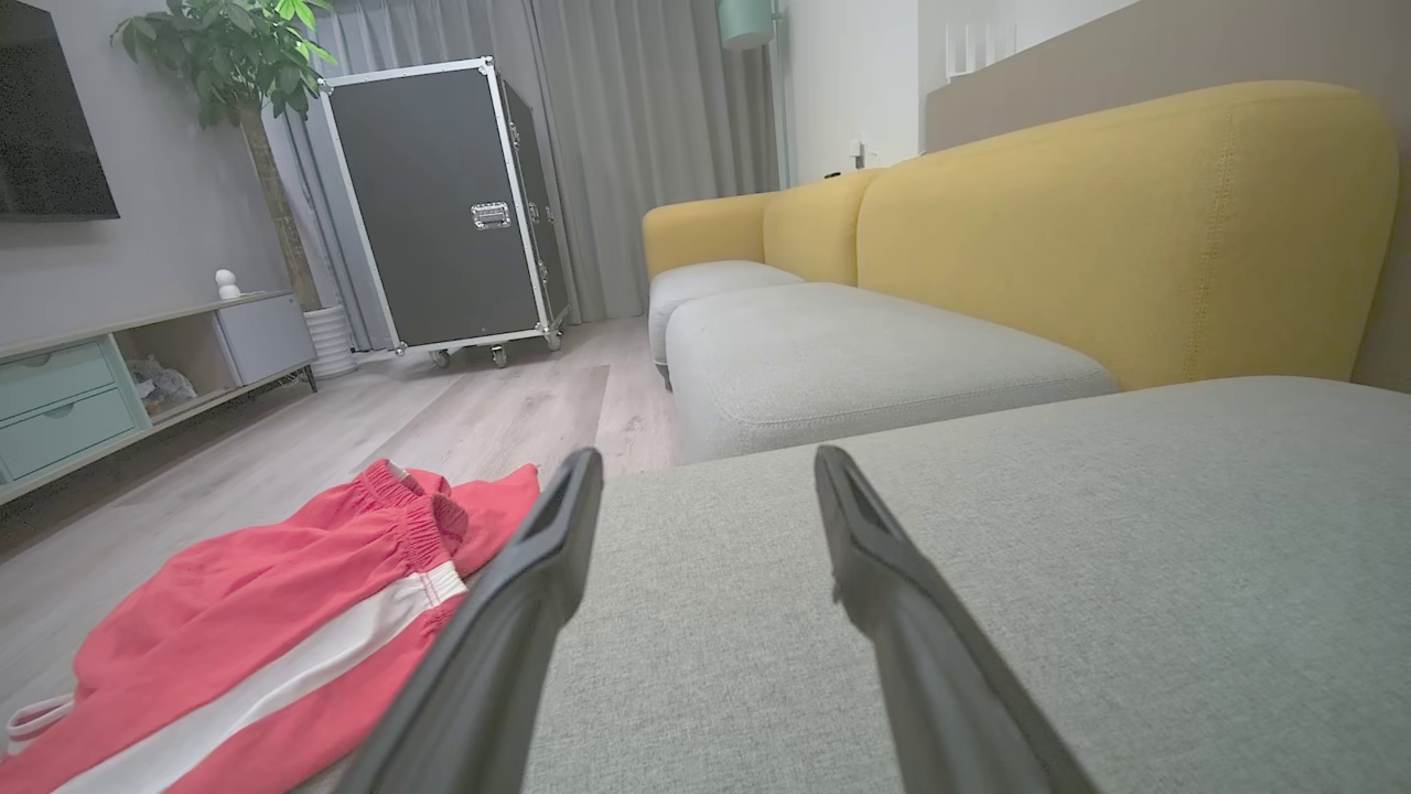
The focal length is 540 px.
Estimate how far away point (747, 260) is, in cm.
264.8
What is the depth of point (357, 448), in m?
1.780
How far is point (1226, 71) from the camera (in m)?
0.839
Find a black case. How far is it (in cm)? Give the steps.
Location: (441, 210)
Opposite edges: (418, 66), (479, 346)
Apparent span = √((479 − 418)² + (346 − 66)²) = 287 px
Real span ≈ 118.3 cm
Distance = focal length × real span / apparent span = 540 × 118.3 / 287 = 222.6 cm
